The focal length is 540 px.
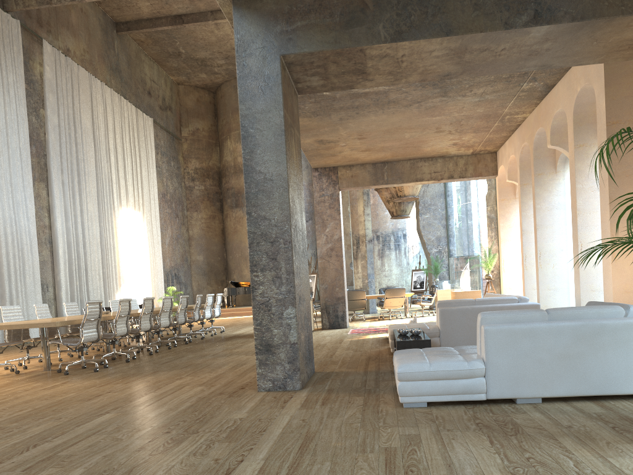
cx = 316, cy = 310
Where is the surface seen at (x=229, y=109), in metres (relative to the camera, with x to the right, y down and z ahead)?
(-4.36, -10.06, 27.08)

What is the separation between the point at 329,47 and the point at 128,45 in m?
19.9

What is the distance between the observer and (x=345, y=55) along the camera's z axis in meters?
5.34

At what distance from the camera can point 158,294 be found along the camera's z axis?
22931 millimetres

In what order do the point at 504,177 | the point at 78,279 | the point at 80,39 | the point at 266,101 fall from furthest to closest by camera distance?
1. the point at 80,39
2. the point at 78,279
3. the point at 504,177
4. the point at 266,101

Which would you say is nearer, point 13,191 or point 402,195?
point 13,191

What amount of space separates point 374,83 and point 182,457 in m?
4.68

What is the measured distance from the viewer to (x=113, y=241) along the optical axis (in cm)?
1918

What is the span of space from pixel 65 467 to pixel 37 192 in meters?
14.2

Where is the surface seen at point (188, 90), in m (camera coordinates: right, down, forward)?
(-6.42, -11.08, 27.32)

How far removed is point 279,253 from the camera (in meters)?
5.34

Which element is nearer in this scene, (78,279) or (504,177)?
(504,177)

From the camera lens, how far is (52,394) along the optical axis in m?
6.04

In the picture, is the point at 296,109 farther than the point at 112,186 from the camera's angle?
No

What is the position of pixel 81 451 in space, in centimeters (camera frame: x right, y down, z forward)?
(-157, 94, 363)

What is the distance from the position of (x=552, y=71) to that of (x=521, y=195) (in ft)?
10.5

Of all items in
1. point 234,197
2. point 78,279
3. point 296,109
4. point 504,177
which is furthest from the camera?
point 234,197

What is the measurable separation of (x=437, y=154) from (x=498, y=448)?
10.2 meters

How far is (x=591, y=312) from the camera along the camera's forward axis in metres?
4.23

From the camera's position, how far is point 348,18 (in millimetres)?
5157

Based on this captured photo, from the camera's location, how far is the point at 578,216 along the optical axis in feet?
25.2

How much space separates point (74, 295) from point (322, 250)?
8.32 m

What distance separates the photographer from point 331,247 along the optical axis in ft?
42.6
